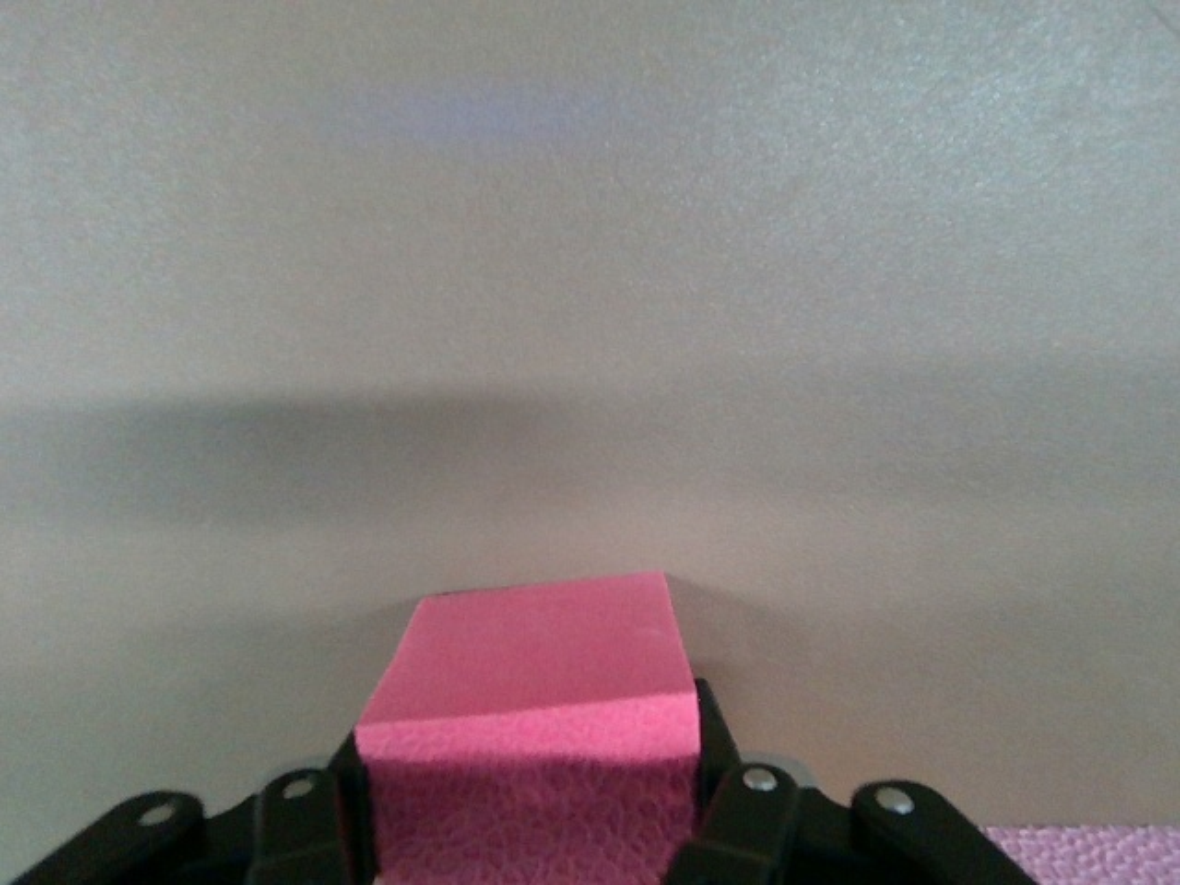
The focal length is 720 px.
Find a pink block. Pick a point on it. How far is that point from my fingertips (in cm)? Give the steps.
Where the fingertips would meet: at (547, 705), depth ~ 16.4 cm
Pink block: at (530, 727), depth ~ 11.8 cm
Ahead = object depth - fingertip depth = 11.8 - 16.4 = -4.6 cm
Right of the fingertips ~ 0.0 cm
Down from the fingertips ~ -1.3 cm
Distance = sqrt(ahead**2 + right**2 + down**2) = sqrt((-4.6)**2 + 0.0**2 + (-1.3)**2) = 4.8 cm
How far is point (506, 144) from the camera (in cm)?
15.3
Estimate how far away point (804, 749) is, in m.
0.18
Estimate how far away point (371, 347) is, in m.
0.16
